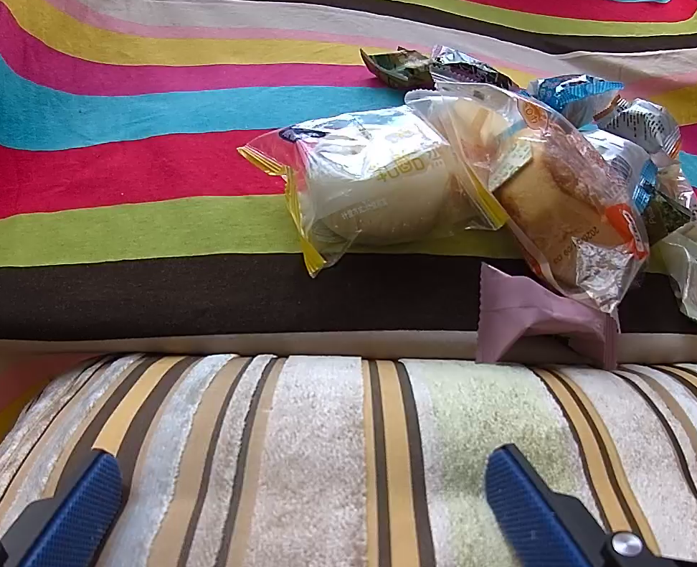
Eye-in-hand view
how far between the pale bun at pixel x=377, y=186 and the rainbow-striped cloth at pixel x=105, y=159 approximately 0.186 meters
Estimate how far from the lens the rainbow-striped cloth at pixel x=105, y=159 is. approximately 0.250 meters
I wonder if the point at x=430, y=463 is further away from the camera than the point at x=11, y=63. no
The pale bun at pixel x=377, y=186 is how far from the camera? approximately 0.183 meters
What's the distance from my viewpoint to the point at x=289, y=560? approximately 0.085 meters
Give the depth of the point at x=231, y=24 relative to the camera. approximately 0.368 meters
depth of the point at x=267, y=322 approximately 0.182 meters
